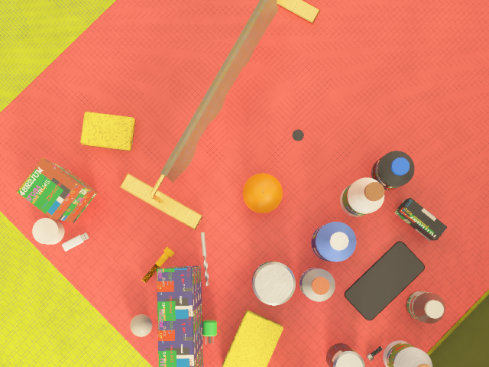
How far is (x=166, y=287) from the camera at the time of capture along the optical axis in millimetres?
1299

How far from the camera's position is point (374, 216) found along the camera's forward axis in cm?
159.2

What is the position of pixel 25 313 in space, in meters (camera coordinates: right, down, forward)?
(-0.602, 0.358, 2.376)

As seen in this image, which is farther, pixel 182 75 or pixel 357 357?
pixel 182 75

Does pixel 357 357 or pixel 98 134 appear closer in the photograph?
pixel 357 357

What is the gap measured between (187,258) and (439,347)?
1038 mm

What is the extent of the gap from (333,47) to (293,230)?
350 mm

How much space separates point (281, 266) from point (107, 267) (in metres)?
0.334

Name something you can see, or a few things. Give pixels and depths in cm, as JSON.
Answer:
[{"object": "bottle", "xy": [317, 284], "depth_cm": 145.5}, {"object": "cylinder", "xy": [48, 231], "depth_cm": 153.7}]

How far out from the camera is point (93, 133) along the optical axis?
1.579m

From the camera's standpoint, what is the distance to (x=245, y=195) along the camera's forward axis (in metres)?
1.544

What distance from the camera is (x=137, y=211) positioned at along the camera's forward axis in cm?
159.3

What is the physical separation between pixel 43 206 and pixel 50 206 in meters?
0.012

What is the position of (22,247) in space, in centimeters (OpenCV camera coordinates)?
(-61.4, 17.7, 239.1)

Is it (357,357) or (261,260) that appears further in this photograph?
(261,260)

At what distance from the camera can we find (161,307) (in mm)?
1296

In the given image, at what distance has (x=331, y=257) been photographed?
146.2 centimetres

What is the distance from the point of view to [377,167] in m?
1.531
